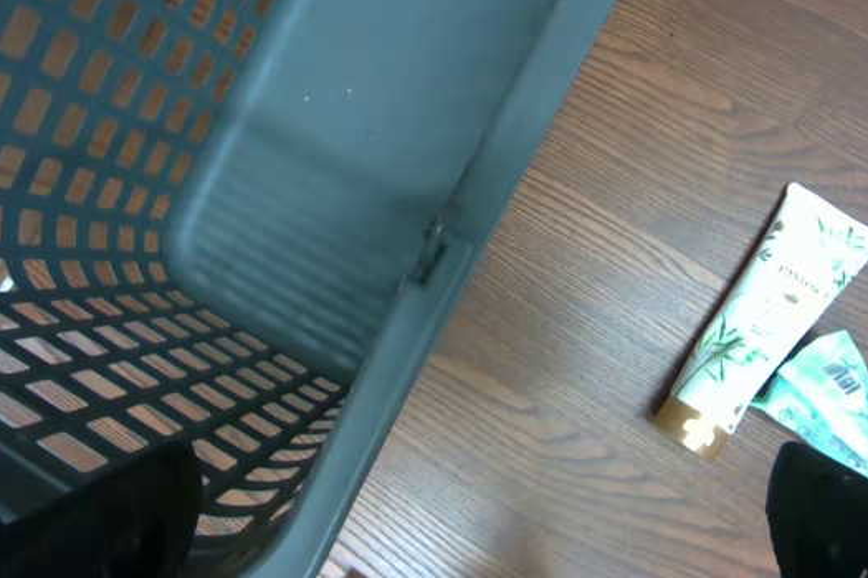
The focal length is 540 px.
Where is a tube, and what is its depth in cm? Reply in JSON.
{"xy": [817, 246], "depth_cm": 39.0}
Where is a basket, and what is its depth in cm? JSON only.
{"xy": [240, 149], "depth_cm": 46.3}
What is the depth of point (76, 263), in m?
0.37
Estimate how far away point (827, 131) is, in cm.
40.9
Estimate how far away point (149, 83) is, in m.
0.37
